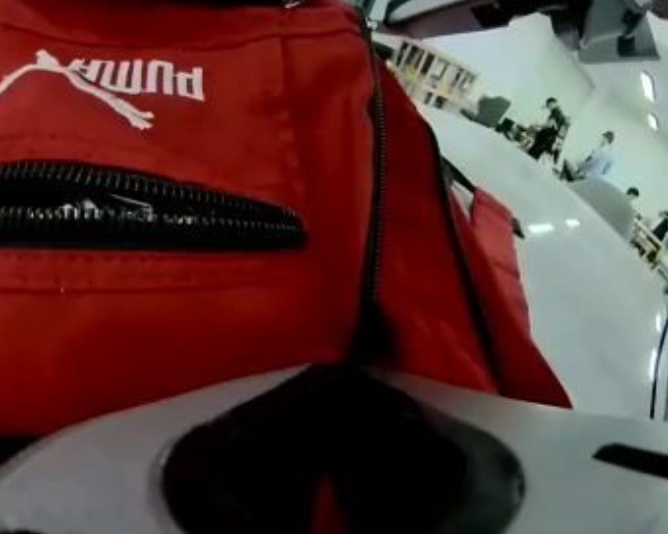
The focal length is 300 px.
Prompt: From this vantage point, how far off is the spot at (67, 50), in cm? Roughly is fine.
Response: I'd say 8cm.

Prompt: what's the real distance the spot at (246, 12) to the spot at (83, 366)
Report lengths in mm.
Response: Best guess: 163mm.

